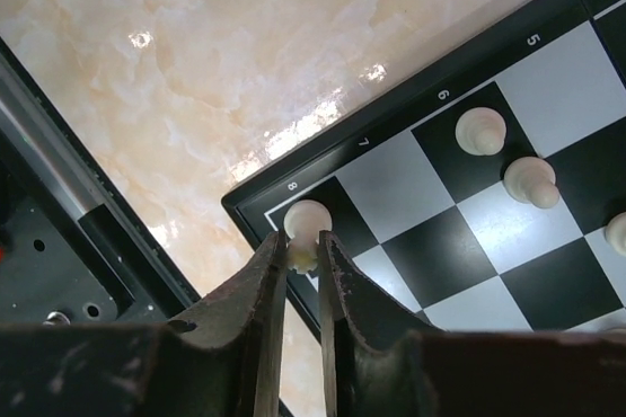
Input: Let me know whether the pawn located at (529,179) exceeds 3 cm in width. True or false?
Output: False.
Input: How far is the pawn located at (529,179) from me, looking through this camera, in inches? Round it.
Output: 6
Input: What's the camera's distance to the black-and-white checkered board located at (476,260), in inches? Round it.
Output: 6
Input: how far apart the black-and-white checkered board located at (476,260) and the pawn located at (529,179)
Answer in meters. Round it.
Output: 0.04
